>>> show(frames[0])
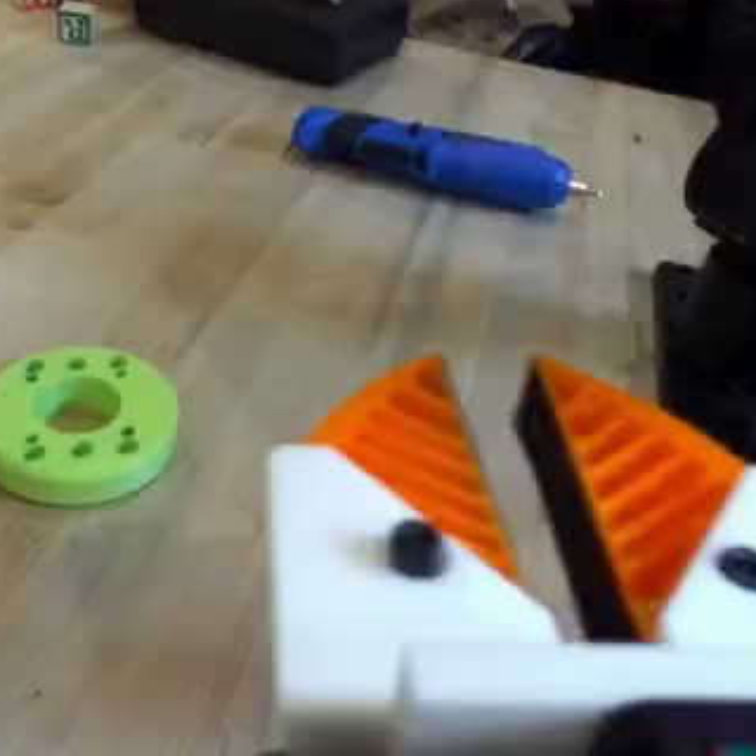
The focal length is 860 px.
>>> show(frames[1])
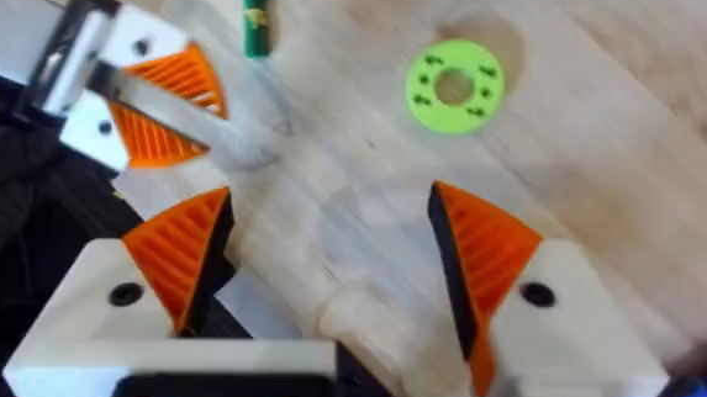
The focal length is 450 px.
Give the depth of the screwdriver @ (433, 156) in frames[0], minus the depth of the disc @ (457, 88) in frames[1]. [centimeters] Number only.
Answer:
18.1
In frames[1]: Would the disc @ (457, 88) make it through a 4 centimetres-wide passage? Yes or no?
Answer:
No
